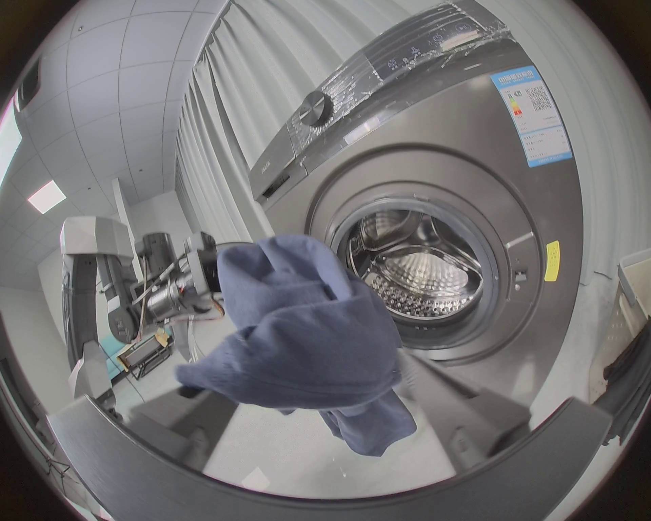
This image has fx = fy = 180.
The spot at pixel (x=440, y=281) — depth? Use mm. 531 mm
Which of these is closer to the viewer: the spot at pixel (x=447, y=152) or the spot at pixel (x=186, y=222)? the spot at pixel (x=447, y=152)
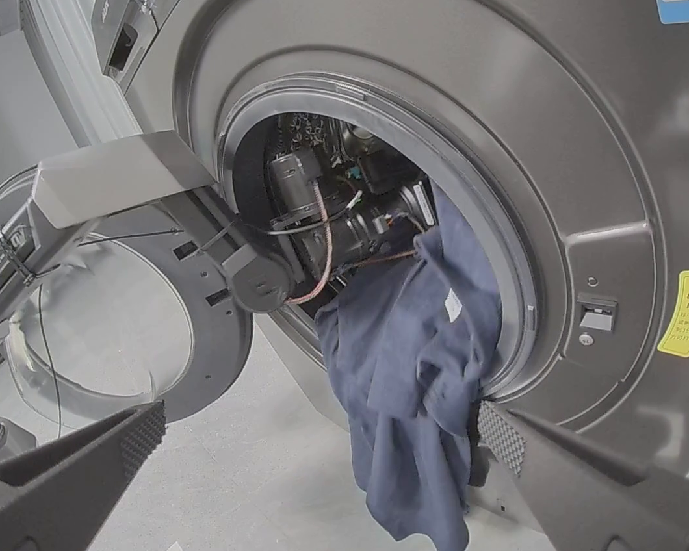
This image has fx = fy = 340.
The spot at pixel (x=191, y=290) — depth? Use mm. 413 mm
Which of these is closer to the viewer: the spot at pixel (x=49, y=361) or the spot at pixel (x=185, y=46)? the spot at pixel (x=185, y=46)
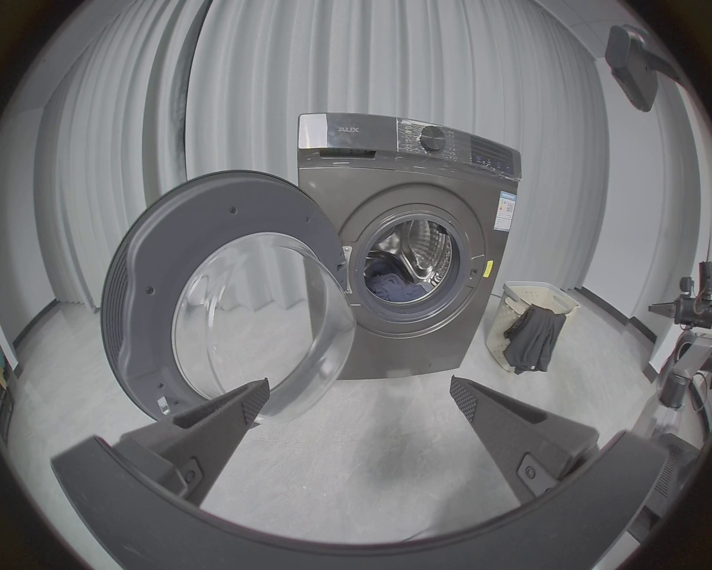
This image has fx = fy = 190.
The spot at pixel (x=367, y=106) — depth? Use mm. 715 mm
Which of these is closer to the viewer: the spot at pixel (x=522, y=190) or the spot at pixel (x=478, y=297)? the spot at pixel (x=478, y=297)
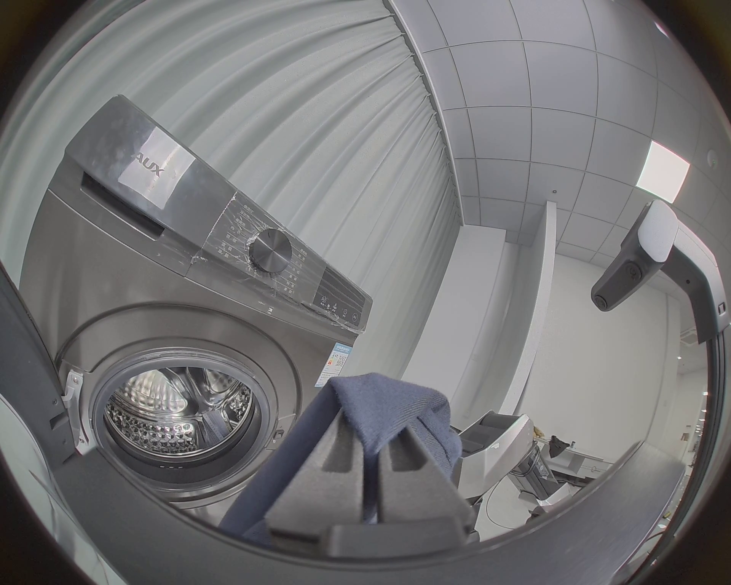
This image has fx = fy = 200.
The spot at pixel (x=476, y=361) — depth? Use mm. 2301 mm
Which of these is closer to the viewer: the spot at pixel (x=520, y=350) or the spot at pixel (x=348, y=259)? the spot at pixel (x=348, y=259)
